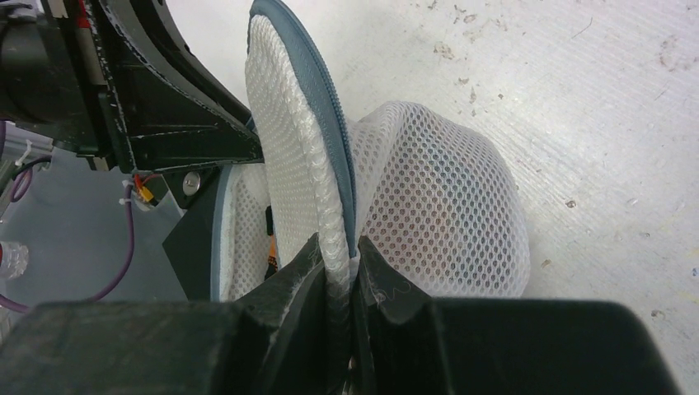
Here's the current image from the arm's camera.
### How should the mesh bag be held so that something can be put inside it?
Grip it by the edge of its opening and keep the sides pulled apart.

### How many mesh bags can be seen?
There is one mesh bag.

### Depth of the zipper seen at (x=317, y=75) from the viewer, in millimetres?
The depth is 114 mm.

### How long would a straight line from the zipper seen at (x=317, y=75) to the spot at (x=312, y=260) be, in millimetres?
Best guess: 59 mm.

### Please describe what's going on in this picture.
Dark gripper fingers at the bottom of the view are pinching the edge of a white mesh bag with a grey-blue zipper edge. Another black mechanical gripper reaches in from the upper left and also seems to be at the bag. A scuffed, pale work surface lies beneath, with purple cables off to the left.

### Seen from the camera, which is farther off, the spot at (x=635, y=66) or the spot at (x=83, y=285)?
That's the spot at (x=83, y=285).

